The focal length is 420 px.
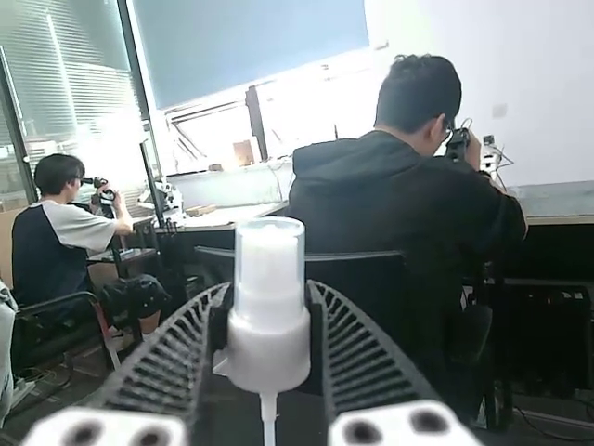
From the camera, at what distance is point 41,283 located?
184.1 centimetres

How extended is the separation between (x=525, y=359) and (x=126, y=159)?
271.1cm

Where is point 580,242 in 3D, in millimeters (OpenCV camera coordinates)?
(858, 68, 1251)

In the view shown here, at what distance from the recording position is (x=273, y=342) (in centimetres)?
11.7

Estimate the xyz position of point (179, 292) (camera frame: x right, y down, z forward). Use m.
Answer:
(-0.595, 0.388, 2.266)

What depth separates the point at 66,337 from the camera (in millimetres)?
1815

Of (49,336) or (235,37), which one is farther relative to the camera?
(235,37)

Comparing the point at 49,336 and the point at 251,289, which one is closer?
the point at 251,289

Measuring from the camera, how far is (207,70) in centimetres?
266.0

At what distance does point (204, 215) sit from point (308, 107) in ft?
2.847

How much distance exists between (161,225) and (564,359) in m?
1.873

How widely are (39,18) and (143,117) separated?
850 mm

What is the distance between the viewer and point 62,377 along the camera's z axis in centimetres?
207.3

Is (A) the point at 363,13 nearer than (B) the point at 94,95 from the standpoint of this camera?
Yes

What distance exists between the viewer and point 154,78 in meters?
2.921

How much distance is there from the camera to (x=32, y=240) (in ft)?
5.973

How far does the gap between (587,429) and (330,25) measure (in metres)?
1.973

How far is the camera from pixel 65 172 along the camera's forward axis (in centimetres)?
192.2

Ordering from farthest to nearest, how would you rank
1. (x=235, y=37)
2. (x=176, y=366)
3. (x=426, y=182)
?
1. (x=235, y=37)
2. (x=426, y=182)
3. (x=176, y=366)

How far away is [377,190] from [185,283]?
67.32 inches

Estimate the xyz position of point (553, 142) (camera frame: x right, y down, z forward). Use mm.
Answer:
(1040, -305, 1673)

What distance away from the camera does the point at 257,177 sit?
2596 mm

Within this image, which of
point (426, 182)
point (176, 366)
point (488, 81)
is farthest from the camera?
point (488, 81)
